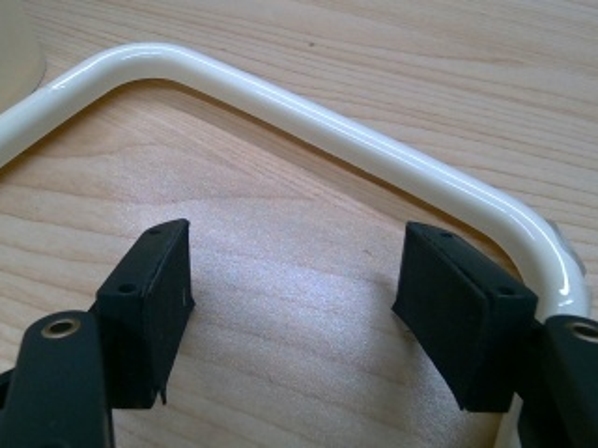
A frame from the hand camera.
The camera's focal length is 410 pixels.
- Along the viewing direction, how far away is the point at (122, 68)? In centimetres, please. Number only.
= 14
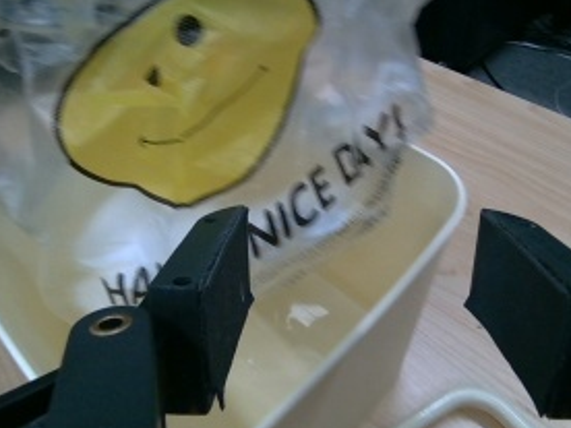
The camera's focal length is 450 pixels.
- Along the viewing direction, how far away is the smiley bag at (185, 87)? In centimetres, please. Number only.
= 15
